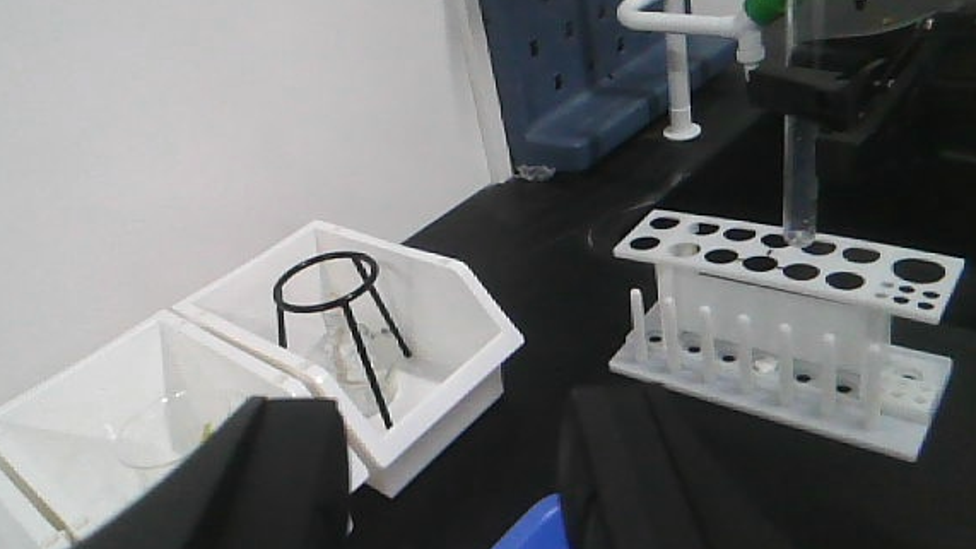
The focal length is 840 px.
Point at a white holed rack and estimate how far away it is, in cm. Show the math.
Location: (771, 329)
Endpoints: (763, 415), (793, 249)
Span in the image = √((793 − 763)² + (415 − 249)²) = 169 px
Physical span ≈ 12.0 cm
Distance from the camera = focal length × physical span ÷ span in the image = 840 × 12.0 ÷ 169 = 59.6 cm
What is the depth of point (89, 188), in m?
0.682
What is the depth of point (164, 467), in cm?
58.8
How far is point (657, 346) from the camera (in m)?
0.673
